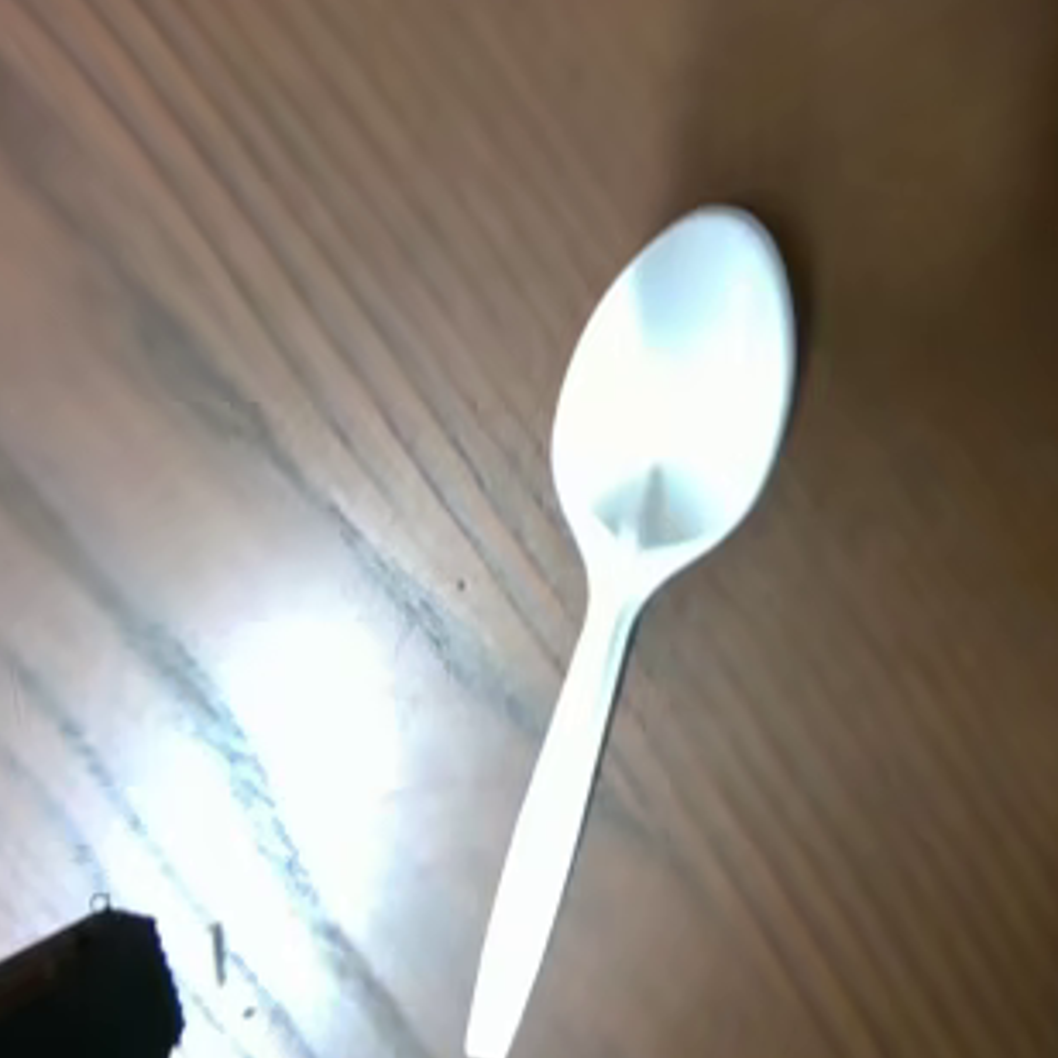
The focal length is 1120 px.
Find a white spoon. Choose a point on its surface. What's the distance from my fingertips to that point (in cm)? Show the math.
Where the fingertips would meet: pixel (666, 978), depth ≈ 9.5 cm
White spoon: pixel (674, 407), depth ≈ 19.7 cm
Ahead = object depth - fingertip depth = 19.7 - 9.5 = 10.2 cm
Right of the fingertips ≈ 0.1 cm
Down from the fingertips ≈ -6.5 cm
Distance = √(ahead² + right² + down²) = √(10.2² + 0.1² + (-6.5)²) = 12.1 cm
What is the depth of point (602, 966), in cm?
22.5
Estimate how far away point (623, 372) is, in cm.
19.4
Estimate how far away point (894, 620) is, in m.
0.21
